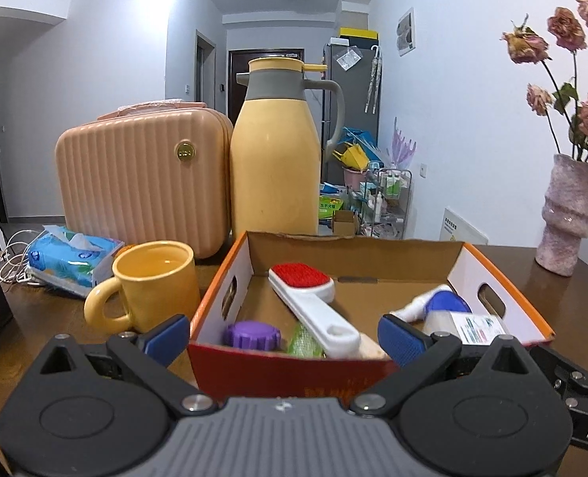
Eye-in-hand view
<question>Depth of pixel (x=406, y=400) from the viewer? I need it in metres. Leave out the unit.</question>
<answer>0.062</answer>
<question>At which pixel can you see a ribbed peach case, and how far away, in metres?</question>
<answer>(x=142, y=178), 0.388 m</answer>
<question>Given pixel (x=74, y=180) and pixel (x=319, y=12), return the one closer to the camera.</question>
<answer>pixel (x=74, y=180)</answer>
